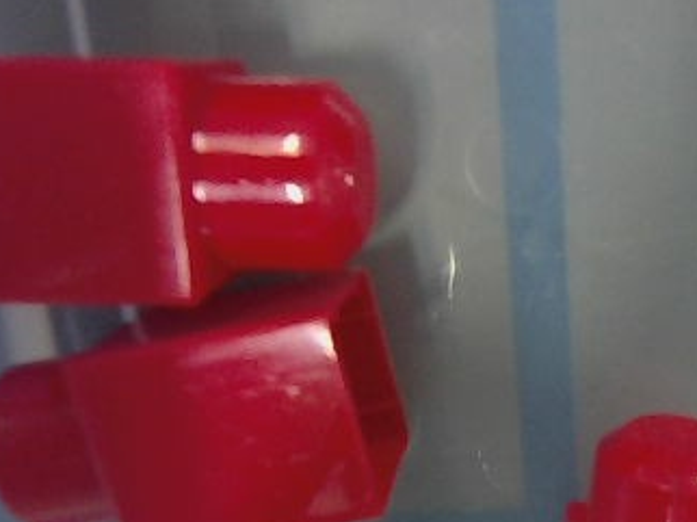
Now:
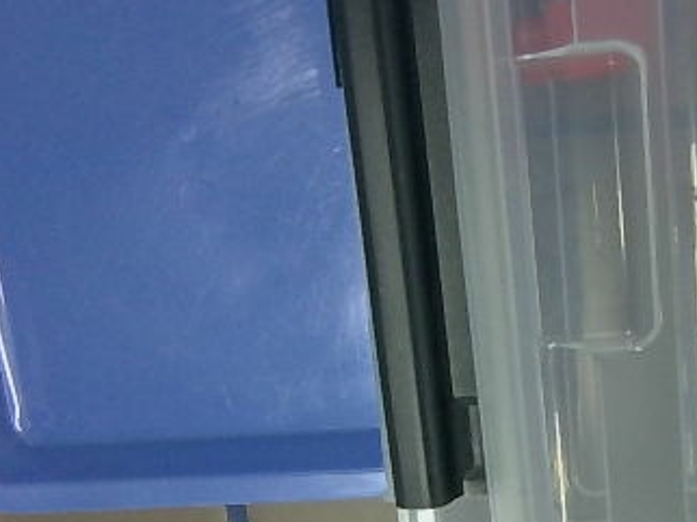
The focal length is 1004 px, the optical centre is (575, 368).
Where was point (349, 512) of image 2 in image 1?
out of view
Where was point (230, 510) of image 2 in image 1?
out of view
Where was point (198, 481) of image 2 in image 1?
out of view
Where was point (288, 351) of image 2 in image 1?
out of view
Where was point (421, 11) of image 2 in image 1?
out of view
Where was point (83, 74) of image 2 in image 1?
out of view
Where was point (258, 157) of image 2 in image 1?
out of view
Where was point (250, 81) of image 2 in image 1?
out of view
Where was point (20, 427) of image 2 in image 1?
out of view
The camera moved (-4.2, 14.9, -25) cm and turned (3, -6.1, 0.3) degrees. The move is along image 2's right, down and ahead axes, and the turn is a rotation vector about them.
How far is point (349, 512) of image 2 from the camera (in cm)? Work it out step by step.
Match in image 1: out of view, so can't triangulate
Depth by eye ~ 48.2 cm
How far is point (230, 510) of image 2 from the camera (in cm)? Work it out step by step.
Match in image 1: out of view, so can't triangulate
Depth by eye ~ 48.3 cm
